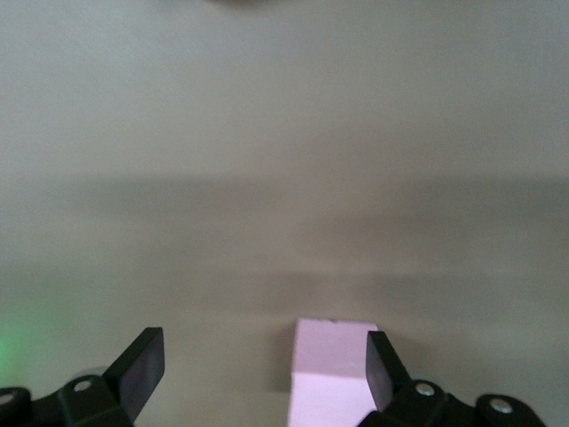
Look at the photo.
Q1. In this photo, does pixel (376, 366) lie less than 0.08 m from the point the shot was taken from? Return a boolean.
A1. false

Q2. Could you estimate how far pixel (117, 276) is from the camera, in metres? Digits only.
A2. 0.292

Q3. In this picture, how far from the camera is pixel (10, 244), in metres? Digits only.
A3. 0.293

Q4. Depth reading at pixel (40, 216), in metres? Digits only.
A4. 0.281

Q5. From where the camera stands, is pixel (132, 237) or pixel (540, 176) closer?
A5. pixel (540, 176)

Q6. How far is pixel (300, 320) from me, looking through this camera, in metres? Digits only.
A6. 0.277

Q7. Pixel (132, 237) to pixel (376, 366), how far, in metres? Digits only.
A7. 0.220

